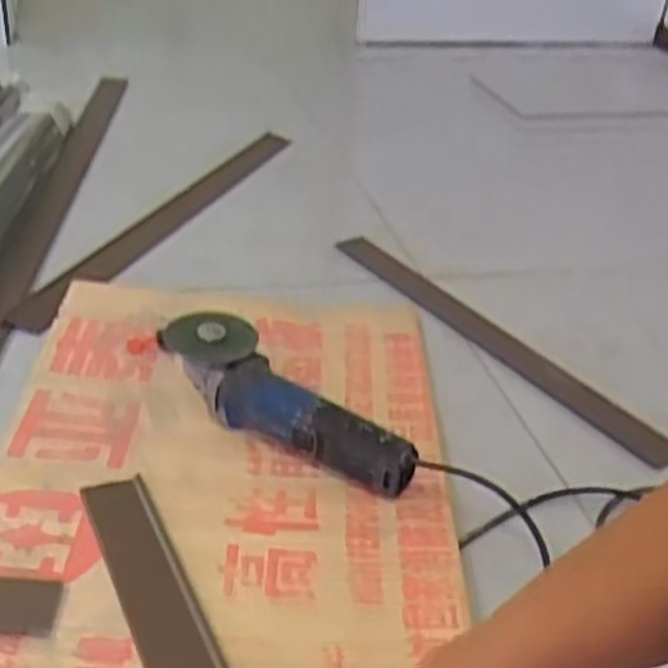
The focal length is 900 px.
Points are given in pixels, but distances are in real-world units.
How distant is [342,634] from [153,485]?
0.867 feet

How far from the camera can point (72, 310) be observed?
3.952 ft

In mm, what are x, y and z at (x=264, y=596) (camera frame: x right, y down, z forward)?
(-60, 226, 754)

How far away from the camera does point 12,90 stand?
2.08m

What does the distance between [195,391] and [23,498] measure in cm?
24.0

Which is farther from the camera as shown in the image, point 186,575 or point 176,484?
point 176,484

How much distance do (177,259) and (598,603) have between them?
116.7 centimetres

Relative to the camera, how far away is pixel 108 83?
2.64 meters

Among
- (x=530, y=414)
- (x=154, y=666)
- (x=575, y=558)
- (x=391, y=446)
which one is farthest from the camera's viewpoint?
(x=530, y=414)

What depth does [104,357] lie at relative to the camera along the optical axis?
109.1 centimetres

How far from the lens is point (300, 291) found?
1322mm

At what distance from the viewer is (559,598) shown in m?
0.42

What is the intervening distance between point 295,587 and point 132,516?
179mm

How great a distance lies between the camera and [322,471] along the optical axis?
36.09 inches

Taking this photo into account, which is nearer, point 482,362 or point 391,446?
point 391,446

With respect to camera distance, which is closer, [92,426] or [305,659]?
[305,659]

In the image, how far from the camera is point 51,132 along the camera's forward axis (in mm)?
1856

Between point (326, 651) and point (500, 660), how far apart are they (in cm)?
30.8

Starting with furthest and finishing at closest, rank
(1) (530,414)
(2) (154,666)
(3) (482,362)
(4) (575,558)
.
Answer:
(3) (482,362) → (1) (530,414) → (2) (154,666) → (4) (575,558)

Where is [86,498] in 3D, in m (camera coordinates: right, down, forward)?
(-0.237, 0.157, 0.840)

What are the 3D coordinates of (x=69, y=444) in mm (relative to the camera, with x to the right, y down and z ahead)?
(-279, 116, 927)

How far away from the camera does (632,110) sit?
2.62 metres

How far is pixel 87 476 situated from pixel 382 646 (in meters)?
0.36
